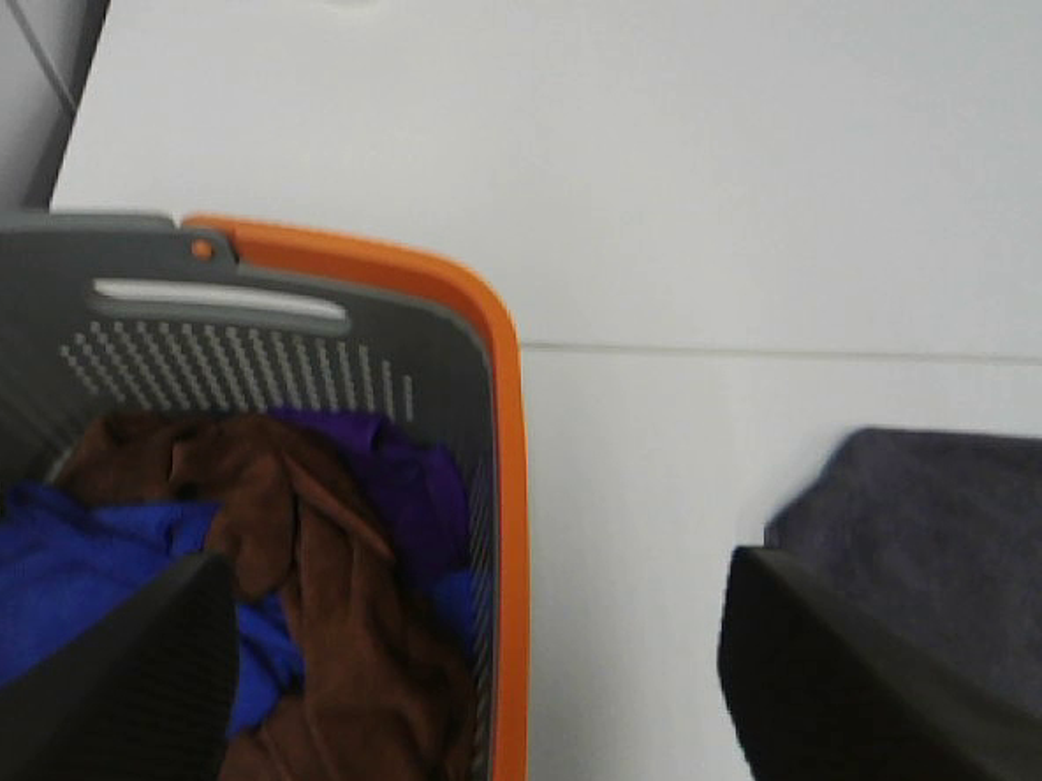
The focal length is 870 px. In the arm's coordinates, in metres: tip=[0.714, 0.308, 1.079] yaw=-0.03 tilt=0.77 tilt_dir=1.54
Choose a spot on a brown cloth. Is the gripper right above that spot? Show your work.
Brown cloth: at (359, 760)
Going straight down, the gripper lands at: (456, 713)
Offset right in the picture ≈ -0.039 m
Offset up in the picture ≈ -0.018 m
Picture right, in the arm's axes = (cos(yaw), sin(yaw)) = (cos(-0.03), sin(-0.03)) = (1.000, -0.030)
Picture up, in the arm's axes = (-sin(yaw), cos(yaw)) = (0.030, 1.000)
Move = offset right × picture right + offset up × picture up = -0.039 × (1.000, -0.030) + (-0.018) × (0.030, 1.000) = (-0.040, -0.017) m
Goal = tip + move = (0.714, 0.308) + (-0.040, -0.017) = (0.674, 0.291) m
Length of the move = √((-0.040)² + (-0.017)²) = 0.043 m
Lined up (within 0.02 m)? 0.043 ≥ 0.02, so no
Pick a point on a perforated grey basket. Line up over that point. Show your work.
Perforated grey basket: at (58, 321)
Going straight down, the gripper lands at: (456, 713)
Offset right in the picture ≈ -0.183 m
Offset up in the picture ≈ 0.163 m
Picture right, in the arm's axes = (cos(yaw), sin(yaw)) = (cos(-0.03), sin(-0.03)) = (1.000, -0.030)
Picture up, in the arm's axes = (-sin(yaw), cos(yaw)) = (0.030, 1.000)
Move = offset right × picture right + offset up × picture up = -0.183 × (1.000, -0.030) + 0.163 × (0.030, 1.000) = (-0.178, 0.168) m
Goal = tip + move = (0.714, 0.308) + (-0.178, 0.168) = (0.536, 0.476) m
Length of the move = √((-0.178)² + 0.168²) = 0.245 m
Lined up already (within 0.02 m)? 0.245 ≥ 0.02, so no
